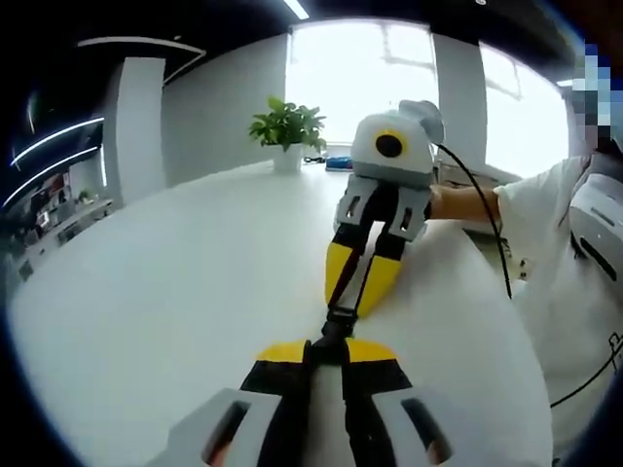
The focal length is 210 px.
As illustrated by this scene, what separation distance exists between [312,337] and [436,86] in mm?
2580

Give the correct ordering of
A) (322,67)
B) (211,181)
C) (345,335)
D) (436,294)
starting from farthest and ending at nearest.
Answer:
(322,67)
(211,181)
(436,294)
(345,335)

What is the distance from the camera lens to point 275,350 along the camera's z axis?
0.090 meters

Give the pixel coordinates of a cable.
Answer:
(500, 251)

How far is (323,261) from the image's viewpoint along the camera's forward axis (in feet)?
0.762

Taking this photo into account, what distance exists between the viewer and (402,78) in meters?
1.561

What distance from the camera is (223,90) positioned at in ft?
6.394

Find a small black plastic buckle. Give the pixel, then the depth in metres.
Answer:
[338,324], 0.137 metres

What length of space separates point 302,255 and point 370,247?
0.087m

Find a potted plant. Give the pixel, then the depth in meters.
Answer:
(288, 131), 0.788 meters

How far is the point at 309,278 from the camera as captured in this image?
0.670 feet

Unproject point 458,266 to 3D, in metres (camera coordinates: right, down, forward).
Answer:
(0.171, 0.027, 0.215)

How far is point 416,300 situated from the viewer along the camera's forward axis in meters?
0.171

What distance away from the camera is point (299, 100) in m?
1.969

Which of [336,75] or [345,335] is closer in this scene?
[345,335]

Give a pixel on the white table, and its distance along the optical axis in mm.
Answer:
(175,292), 175 mm

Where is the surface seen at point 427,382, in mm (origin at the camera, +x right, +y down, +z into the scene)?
(69, 90, 98)

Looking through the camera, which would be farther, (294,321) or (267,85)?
(267,85)

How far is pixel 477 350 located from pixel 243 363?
17.5 centimetres

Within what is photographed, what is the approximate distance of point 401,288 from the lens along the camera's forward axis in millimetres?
186

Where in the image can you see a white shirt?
[574,292]

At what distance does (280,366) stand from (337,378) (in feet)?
0.172
